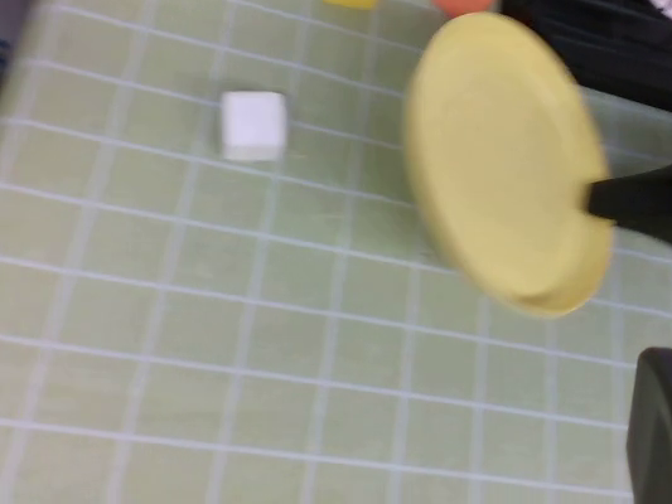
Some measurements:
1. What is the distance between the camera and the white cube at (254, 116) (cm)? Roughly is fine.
46 cm
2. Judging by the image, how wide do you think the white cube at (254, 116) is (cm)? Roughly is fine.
4 cm
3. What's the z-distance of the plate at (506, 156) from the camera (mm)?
495 mm
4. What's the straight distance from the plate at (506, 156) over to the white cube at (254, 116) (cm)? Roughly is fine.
16 cm
